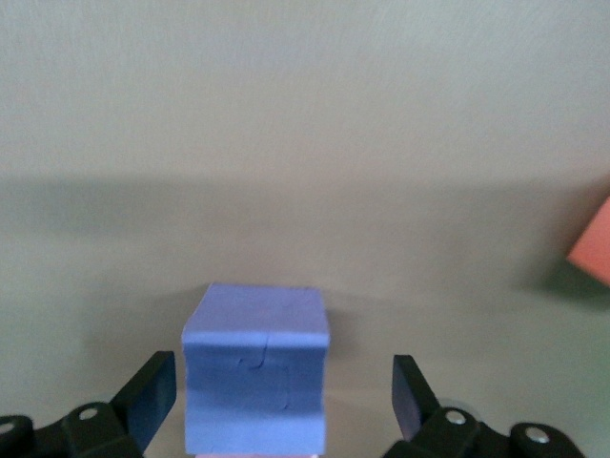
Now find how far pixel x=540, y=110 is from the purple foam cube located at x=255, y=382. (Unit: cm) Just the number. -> 19.0
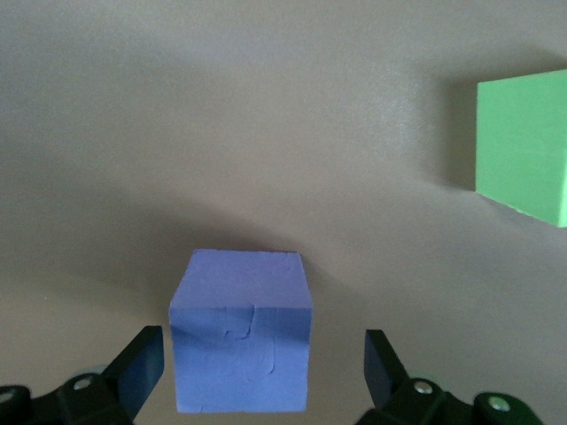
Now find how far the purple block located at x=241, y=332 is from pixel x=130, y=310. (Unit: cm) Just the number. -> 10.1
